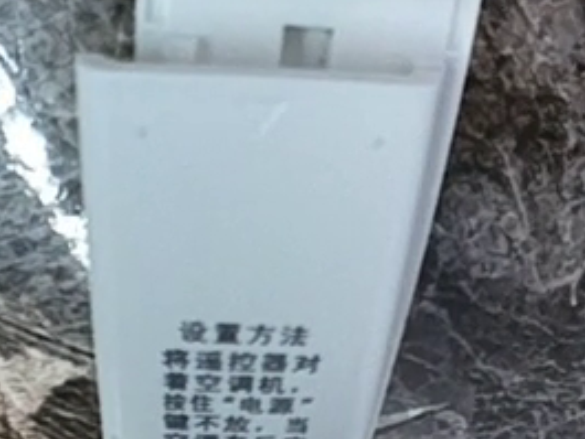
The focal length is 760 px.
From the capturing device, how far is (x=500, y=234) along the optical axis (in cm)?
10.1

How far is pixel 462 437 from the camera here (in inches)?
4.79

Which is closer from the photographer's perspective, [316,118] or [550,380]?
[316,118]

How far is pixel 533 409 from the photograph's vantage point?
0.394ft

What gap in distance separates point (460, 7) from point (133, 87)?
28 mm

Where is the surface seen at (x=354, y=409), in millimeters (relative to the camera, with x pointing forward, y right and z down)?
(76, 6, 19)

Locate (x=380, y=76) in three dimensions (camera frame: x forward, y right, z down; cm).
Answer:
(5.6, 0.7, -1.1)

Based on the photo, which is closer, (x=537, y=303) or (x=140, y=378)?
(x=140, y=378)

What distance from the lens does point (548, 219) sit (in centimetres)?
10.1

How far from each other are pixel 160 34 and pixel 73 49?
2.8cm

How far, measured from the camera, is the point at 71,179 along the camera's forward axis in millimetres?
92

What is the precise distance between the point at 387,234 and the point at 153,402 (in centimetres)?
2.9

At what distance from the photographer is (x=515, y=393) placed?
0.386ft

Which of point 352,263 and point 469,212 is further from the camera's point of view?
point 469,212

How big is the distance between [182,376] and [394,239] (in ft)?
0.081

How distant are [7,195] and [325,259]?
0.049 metres

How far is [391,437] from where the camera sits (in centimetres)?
12.0

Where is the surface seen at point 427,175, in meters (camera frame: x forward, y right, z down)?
(0.062, 0.011, -0.004)

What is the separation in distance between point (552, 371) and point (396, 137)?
7.4 centimetres

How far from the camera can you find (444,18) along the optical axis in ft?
0.199

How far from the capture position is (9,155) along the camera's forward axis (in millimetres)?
90
